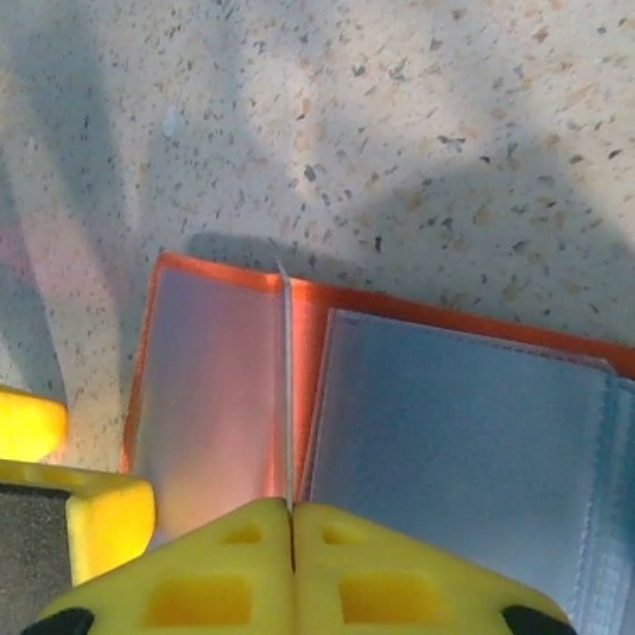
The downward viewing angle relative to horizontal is 45 degrees.
